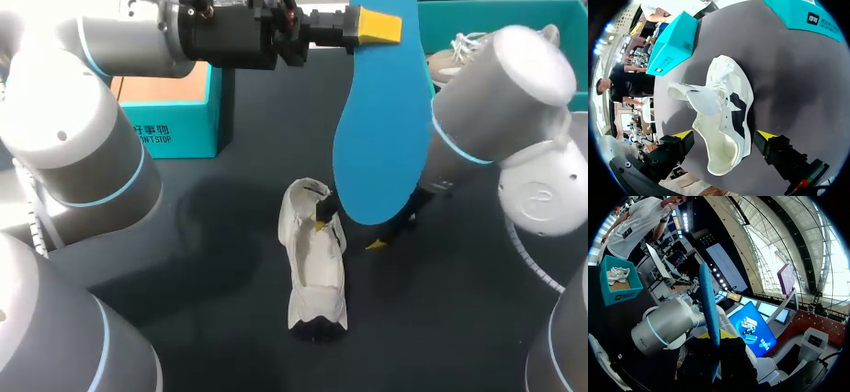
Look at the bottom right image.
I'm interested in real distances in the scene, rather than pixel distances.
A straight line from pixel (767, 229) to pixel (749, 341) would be 18.2 feet long.
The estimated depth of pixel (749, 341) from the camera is 4.1 feet.
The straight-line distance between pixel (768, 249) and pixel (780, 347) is 17.1 feet.
